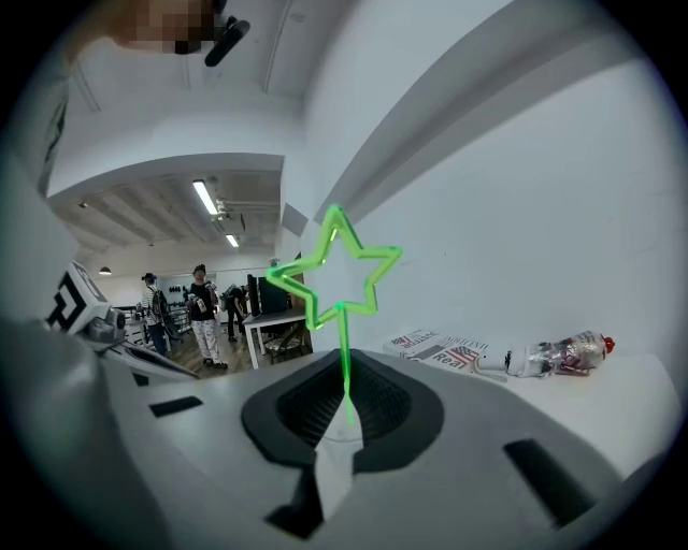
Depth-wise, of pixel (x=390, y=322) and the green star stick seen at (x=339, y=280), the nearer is pixel (x=390, y=322).
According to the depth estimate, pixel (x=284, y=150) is 116.2 cm from the camera.
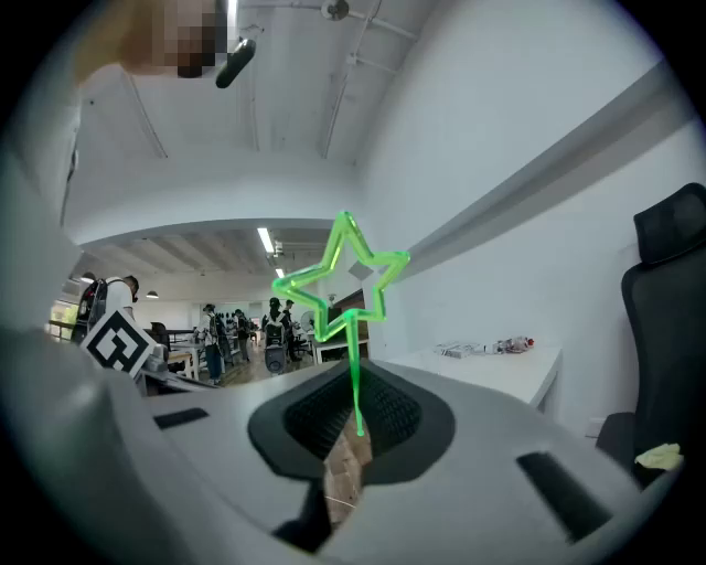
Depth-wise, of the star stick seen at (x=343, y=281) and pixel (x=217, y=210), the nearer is pixel (x=217, y=210).
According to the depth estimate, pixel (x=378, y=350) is 164.6 cm from the camera.
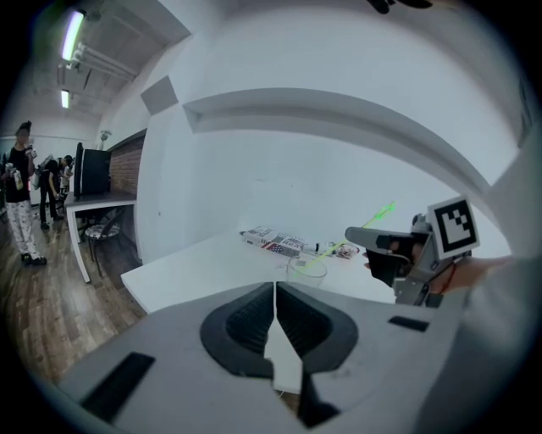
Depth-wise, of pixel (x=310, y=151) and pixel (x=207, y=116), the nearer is pixel (x=310, y=151).
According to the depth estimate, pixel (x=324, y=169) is 59.2 cm from the camera.
